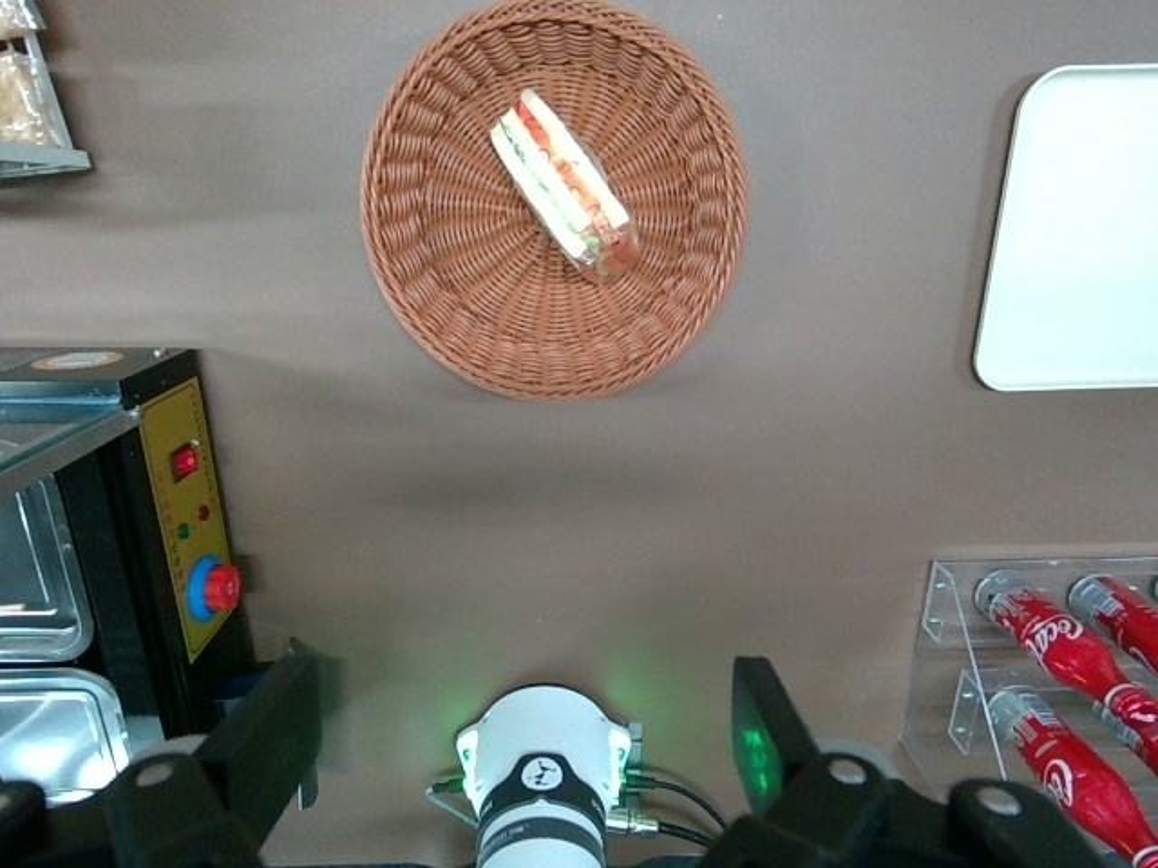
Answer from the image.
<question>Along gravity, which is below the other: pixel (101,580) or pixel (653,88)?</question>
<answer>Pixel (653,88).</answer>
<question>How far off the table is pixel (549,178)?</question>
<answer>Approximately 9.9 centimeters.</answer>
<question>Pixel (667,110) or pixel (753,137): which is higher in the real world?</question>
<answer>Pixel (667,110).</answer>
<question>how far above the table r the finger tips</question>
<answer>Approximately 47.9 centimeters.</answer>
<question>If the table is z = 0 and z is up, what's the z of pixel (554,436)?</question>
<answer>Approximately 0.0 centimeters.</answer>
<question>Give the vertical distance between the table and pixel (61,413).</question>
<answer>Approximately 13.9 centimeters.</answer>
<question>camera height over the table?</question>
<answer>Approximately 61.4 centimeters.</answer>
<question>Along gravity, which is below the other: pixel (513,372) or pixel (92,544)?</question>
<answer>Pixel (513,372).</answer>
